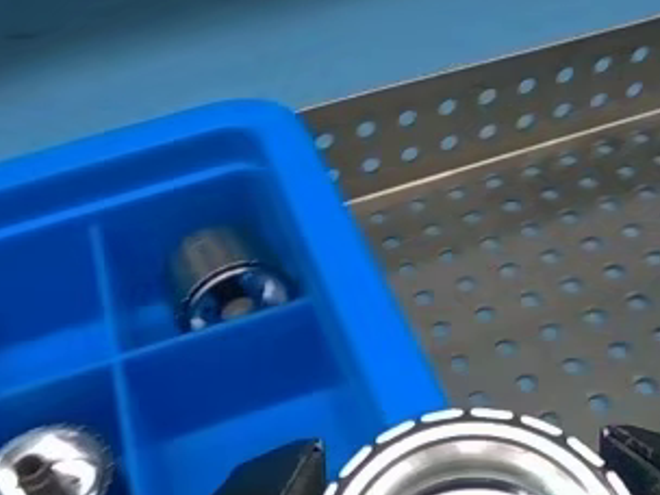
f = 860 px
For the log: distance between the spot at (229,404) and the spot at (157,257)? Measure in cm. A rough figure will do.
6 cm
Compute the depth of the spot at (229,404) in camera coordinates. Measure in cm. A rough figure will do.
23 cm
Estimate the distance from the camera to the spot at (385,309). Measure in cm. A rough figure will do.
20 cm
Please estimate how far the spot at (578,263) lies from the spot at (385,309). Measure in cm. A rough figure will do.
12 cm
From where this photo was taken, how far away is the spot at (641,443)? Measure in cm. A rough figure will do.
9 cm
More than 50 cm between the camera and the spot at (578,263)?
no
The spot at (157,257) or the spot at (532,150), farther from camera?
the spot at (532,150)
